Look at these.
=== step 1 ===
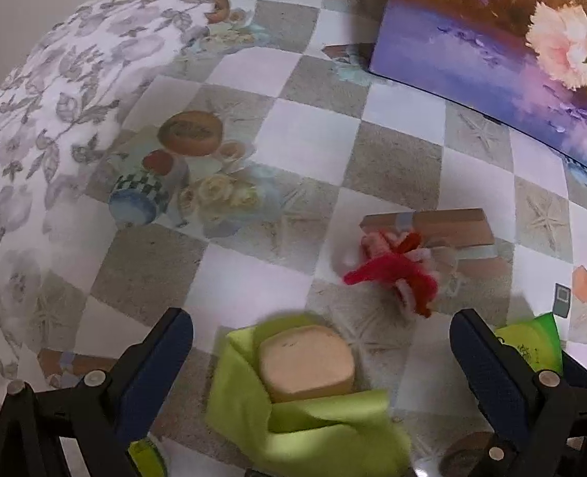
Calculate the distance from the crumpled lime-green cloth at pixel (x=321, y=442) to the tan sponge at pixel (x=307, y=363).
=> I get 4.1 centimetres.
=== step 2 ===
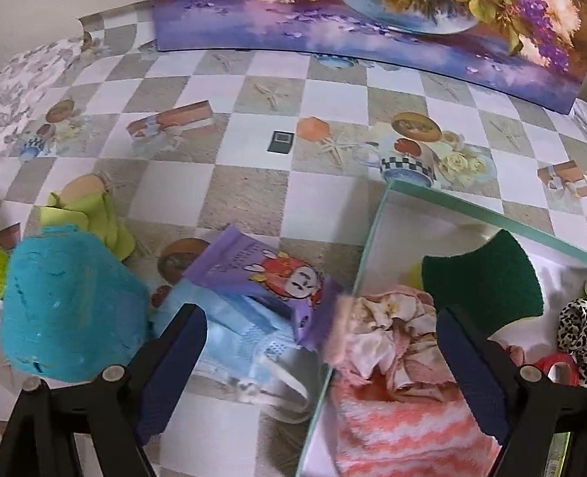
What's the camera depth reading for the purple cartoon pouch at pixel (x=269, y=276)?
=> Estimated at 18.7 centimetres.
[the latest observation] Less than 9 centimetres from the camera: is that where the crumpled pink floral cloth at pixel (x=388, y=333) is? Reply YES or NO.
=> NO.
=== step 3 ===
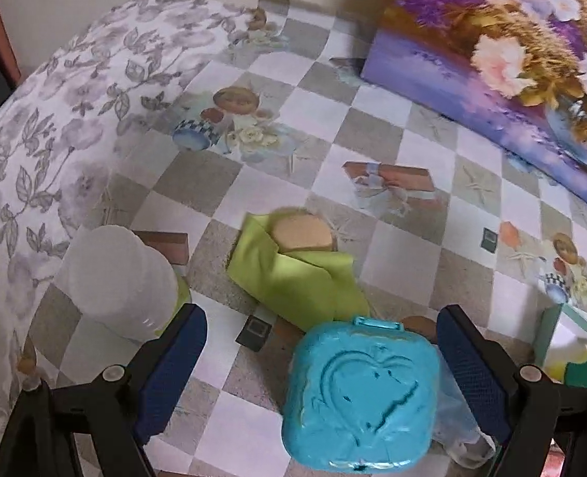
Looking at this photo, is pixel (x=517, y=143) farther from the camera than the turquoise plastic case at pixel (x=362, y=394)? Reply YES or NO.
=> YES.
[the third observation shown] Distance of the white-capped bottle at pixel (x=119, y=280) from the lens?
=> Close to 13.8 centimetres.
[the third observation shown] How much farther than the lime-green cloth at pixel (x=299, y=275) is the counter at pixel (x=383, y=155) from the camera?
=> The counter at pixel (x=383, y=155) sits 9.1 centimetres further back.
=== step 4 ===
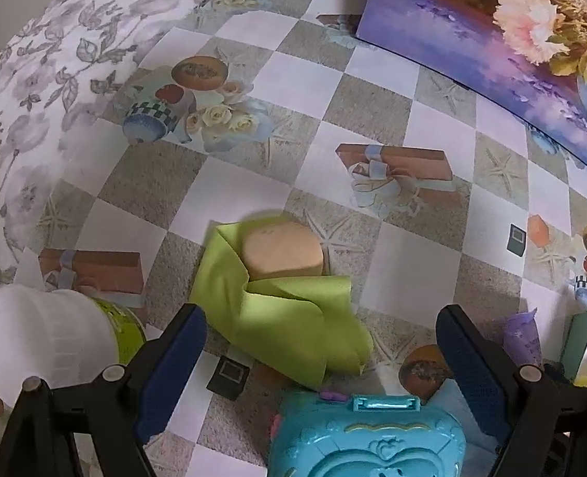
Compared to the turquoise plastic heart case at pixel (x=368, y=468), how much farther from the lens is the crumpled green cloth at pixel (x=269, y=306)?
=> Looks like 6.3 centimetres.
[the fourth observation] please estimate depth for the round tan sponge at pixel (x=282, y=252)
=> It's roughly 18.4 centimetres from the lens.
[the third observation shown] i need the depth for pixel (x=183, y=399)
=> Roughly 20.7 centimetres from the viewpoint.
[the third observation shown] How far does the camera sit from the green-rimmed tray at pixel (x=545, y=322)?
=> Around 23.5 centimetres.
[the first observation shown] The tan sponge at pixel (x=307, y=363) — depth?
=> It's roughly 15.0 centimetres from the lens.
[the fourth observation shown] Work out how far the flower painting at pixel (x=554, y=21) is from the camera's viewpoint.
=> The camera is 16.3 centimetres from the flower painting at pixel (x=554, y=21).
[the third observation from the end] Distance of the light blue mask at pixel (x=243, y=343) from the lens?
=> 18.3 centimetres.
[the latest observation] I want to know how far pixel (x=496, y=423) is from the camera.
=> I'd estimate 6.2 centimetres.
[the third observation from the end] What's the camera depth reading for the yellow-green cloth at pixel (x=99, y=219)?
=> 22.0 centimetres from the camera.
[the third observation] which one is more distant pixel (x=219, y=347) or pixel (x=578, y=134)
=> I'd go with pixel (x=578, y=134).
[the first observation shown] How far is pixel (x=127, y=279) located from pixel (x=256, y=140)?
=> Straight line: 12.7 centimetres.
